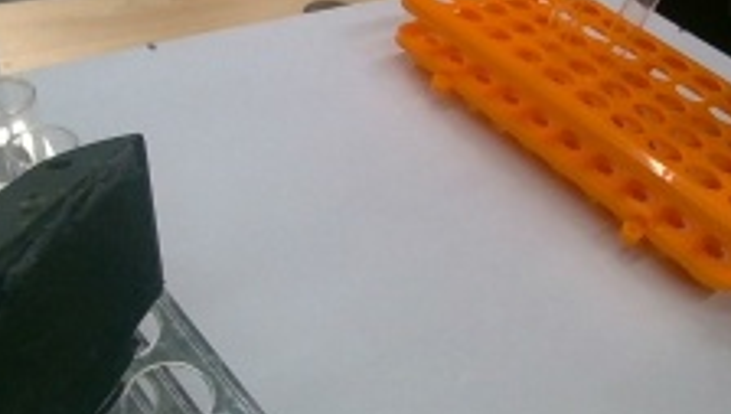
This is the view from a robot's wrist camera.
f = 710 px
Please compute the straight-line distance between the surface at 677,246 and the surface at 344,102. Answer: 18.8 cm
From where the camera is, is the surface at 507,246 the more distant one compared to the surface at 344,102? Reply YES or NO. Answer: NO
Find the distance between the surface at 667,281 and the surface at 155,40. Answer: 32.4 cm
